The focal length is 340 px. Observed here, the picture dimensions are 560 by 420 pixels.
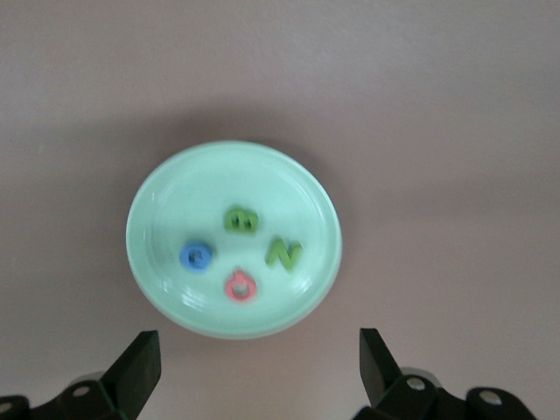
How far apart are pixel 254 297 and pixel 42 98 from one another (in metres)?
0.265

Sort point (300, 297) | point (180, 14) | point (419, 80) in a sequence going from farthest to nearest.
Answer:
point (300, 297) → point (419, 80) → point (180, 14)

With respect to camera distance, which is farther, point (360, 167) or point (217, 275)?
point (217, 275)

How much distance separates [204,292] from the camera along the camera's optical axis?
1.158ft

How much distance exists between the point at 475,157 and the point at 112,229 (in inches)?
14.07

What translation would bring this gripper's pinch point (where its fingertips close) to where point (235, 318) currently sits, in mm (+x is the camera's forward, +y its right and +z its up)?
(192, -38, -53)

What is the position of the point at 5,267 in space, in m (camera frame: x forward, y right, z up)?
(0.340, -0.280, -0.057)

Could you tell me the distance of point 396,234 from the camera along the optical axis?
34.5cm

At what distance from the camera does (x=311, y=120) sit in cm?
30.3

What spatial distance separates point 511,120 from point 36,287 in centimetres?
49.7

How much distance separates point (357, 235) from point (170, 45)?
243mm

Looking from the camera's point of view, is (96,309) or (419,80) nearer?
(419,80)

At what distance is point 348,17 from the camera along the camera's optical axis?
0.904 ft

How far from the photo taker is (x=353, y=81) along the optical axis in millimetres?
293

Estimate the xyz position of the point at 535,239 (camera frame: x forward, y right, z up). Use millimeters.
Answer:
(352, 267, -29)

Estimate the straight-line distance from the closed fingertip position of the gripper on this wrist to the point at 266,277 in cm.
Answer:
18.9

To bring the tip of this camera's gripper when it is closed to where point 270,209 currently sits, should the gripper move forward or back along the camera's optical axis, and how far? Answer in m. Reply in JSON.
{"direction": "forward", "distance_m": 0.164}

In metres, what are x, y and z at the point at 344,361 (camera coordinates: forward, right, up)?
(0.399, 0.074, -0.178)

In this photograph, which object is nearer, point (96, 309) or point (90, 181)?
point (90, 181)

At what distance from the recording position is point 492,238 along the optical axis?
1.148 ft

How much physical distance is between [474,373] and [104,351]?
0.442 metres

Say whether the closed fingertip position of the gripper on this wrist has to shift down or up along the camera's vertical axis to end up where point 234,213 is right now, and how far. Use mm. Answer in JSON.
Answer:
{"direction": "up", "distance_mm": 57}

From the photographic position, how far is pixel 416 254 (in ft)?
1.159

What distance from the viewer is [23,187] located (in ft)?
1.026

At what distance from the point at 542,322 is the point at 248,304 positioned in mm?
341

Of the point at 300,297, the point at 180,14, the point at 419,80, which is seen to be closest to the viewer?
the point at 180,14

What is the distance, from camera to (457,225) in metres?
0.343
